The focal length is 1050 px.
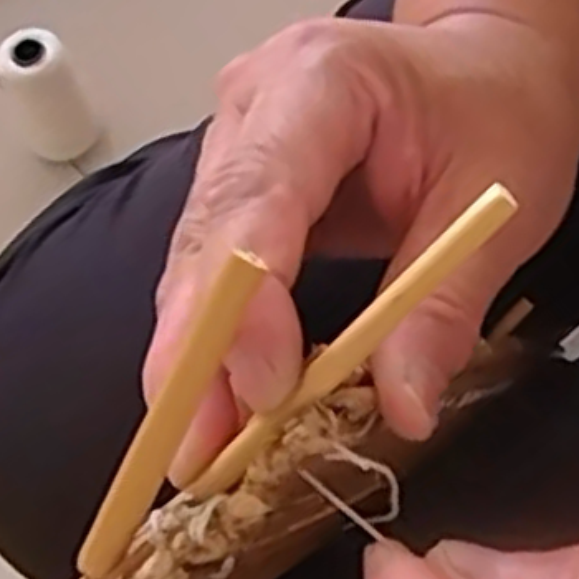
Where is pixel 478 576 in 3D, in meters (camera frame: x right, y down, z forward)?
(0.031, 0.047, 0.181)

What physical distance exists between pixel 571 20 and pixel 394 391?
0.125 metres

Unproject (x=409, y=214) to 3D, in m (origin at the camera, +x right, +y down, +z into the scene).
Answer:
(0.026, -0.016, 0.224)

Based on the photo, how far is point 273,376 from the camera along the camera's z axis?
0.180 m

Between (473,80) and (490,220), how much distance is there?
0.195 ft

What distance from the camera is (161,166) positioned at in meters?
0.323

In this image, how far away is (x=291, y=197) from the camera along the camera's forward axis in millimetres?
188

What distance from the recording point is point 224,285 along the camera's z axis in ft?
0.554

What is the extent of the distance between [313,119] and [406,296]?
4.2 centimetres

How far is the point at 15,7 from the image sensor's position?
1.098 metres

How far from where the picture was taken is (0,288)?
0.313 metres

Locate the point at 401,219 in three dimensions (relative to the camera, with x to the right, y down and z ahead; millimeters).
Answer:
(24, -15, 225)

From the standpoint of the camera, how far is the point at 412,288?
7.03 inches

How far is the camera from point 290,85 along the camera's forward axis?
206 millimetres

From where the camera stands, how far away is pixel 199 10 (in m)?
1.164
